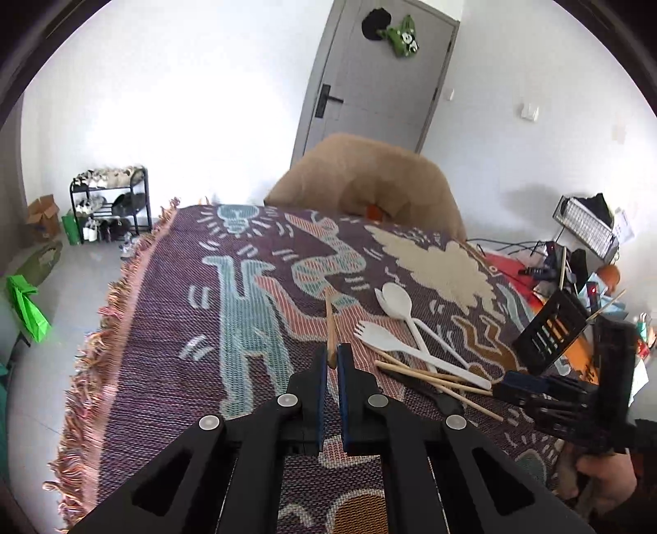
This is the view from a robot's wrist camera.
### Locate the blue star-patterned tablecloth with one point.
no blue star-patterned tablecloth in view

### Where in the image do you see the patterned tablecloth, and how far from the camera (in centimetres)?
(172, 311), 23.1 cm

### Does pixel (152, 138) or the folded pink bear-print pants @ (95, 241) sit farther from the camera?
not in this picture

